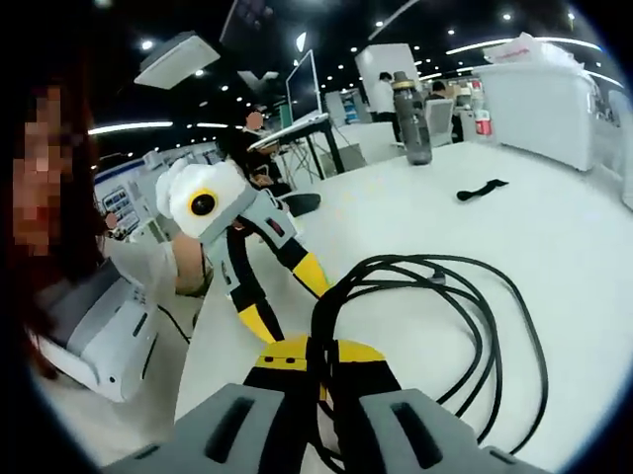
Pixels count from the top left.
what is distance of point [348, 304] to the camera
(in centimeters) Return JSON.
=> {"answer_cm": 19.1}
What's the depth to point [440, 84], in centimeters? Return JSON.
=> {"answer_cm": 199.3}
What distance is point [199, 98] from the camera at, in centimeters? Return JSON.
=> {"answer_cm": 317.5}
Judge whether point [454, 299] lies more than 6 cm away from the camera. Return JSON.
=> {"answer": true}
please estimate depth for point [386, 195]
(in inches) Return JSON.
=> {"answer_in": 14.9}
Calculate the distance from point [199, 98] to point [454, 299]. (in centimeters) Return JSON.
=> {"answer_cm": 521.9}
